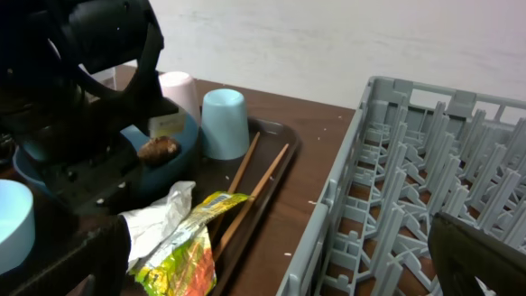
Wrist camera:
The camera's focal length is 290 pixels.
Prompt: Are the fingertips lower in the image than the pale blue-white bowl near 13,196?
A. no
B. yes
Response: B

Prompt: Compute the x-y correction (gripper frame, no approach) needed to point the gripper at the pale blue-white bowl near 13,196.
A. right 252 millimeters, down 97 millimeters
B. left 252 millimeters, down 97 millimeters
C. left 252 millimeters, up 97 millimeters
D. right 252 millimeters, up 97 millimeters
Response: B

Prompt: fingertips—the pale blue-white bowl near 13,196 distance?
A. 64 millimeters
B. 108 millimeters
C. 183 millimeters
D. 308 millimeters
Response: D

